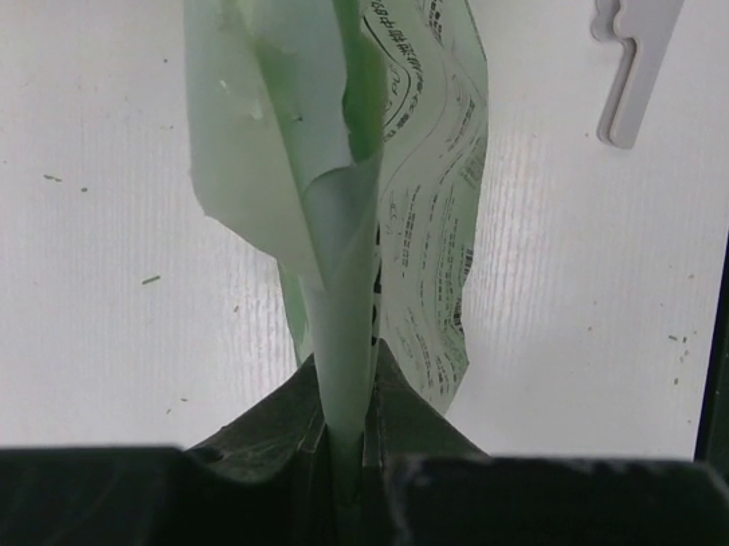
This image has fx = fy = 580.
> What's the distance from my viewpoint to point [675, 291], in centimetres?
Point [675, 291] sits about 35.4 cm away.
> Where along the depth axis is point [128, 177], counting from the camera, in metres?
Roughly 0.331 m from the viewpoint.
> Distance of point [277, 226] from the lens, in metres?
0.079 m from the camera.
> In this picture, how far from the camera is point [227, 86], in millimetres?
It's about 71 mm away.
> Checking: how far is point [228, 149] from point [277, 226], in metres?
Roughly 0.012 m.
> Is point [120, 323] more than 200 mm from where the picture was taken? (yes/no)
yes
